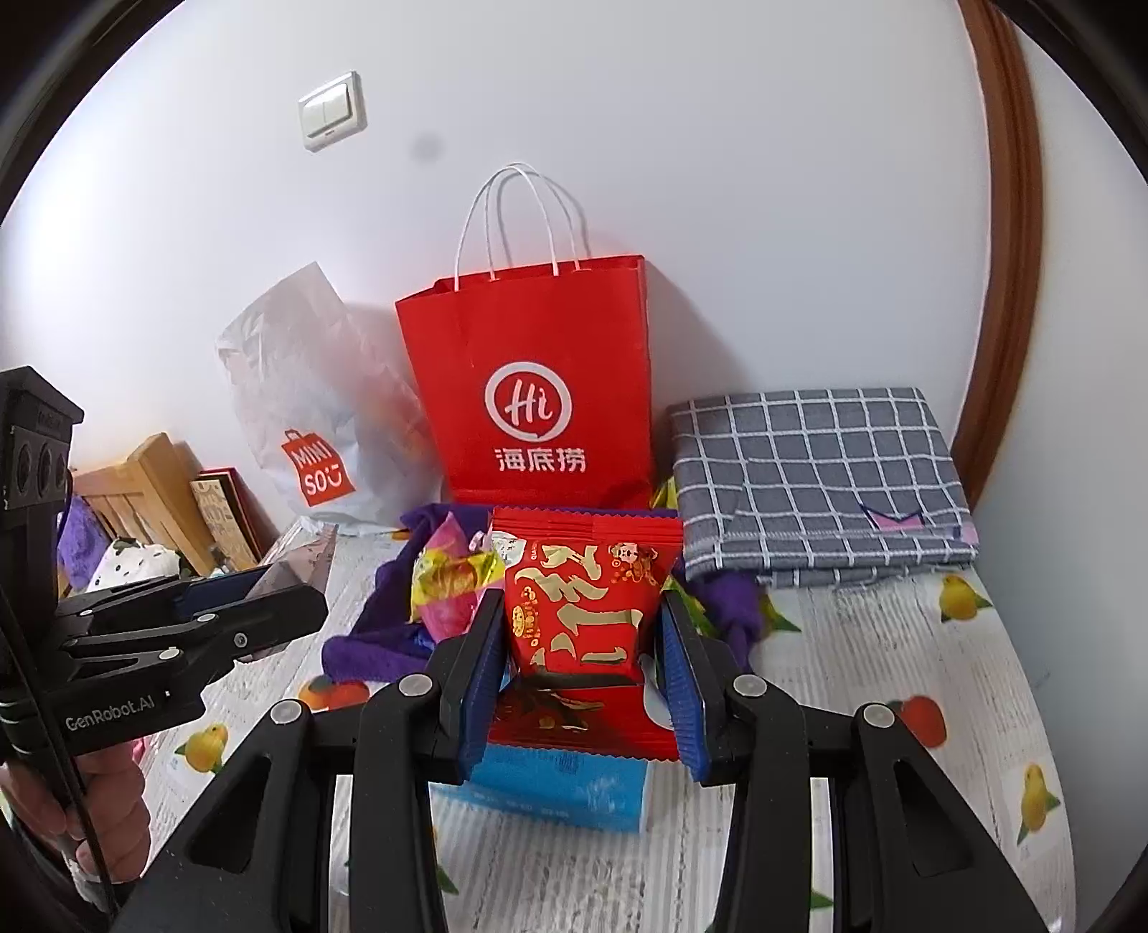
Q1. Moving the blue tissue pack and the red snack packet at (583, 575) only sideways so that one eclipses the other as seen from the camera, which does the eclipsing, the red snack packet at (583, 575) or the blue tissue pack?
a. the red snack packet
b. the blue tissue pack
A1. a

Q2. If the only one of the red snack packet at (583, 575) and the blue tissue pack left unmoved is the one nearest the lens, is the red snack packet at (583, 575) left unmoved?
a. no
b. yes
A2. b

